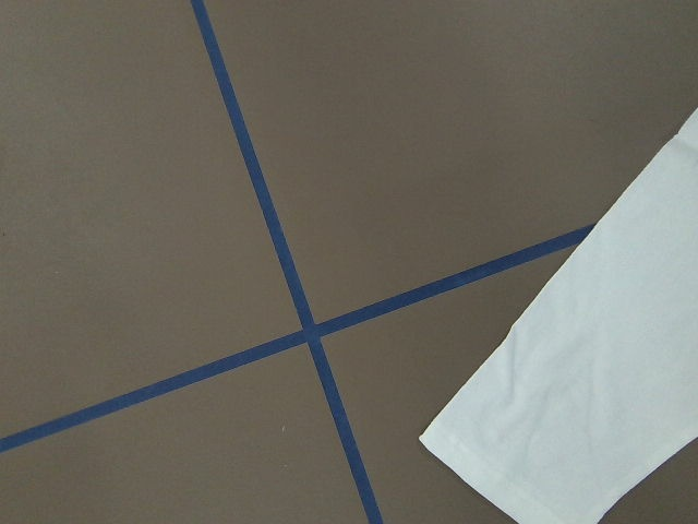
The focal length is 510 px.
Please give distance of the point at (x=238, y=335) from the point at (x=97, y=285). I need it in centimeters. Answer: Approx. 11.7 cm.
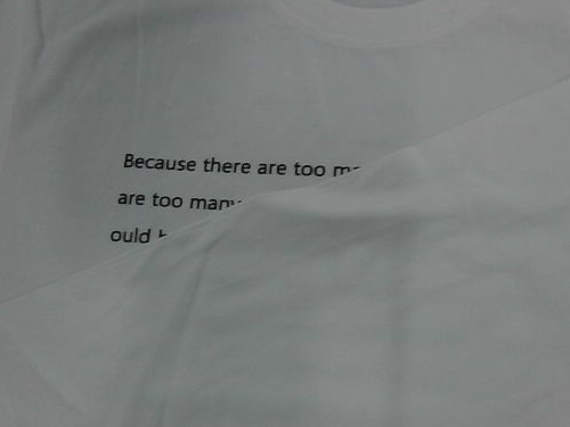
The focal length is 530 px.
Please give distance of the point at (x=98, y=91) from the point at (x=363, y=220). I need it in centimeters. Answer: Approx. 18.3 cm.
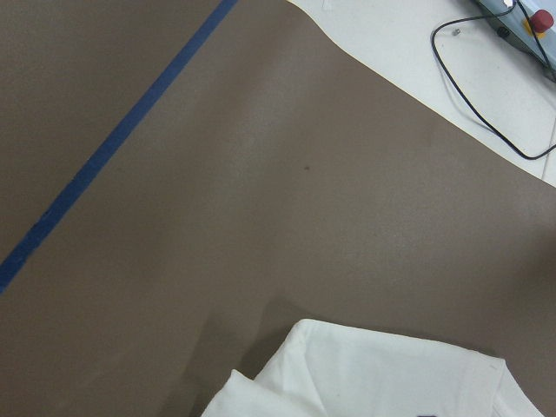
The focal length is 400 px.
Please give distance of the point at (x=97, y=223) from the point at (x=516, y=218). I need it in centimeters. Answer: Approx. 32.7 cm.
